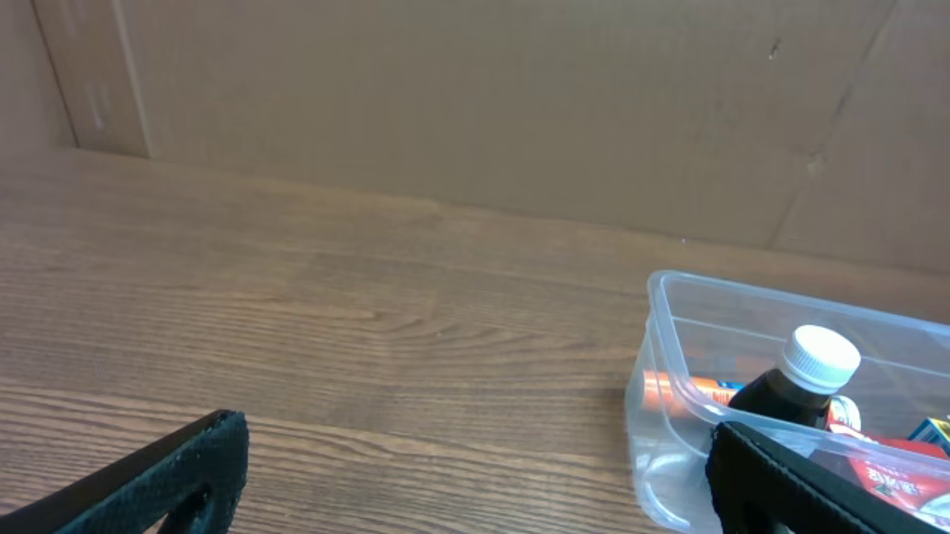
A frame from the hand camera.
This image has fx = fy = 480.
Input: How far forward of the tool tip is the container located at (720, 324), along the tool axis?
(A) 10.4 centimeters (B) 5.2 centimeters (C) 20.5 centimeters
Output: (C)
Input: left or right to line up w/ the container?
(A) left (B) right
Output: (B)
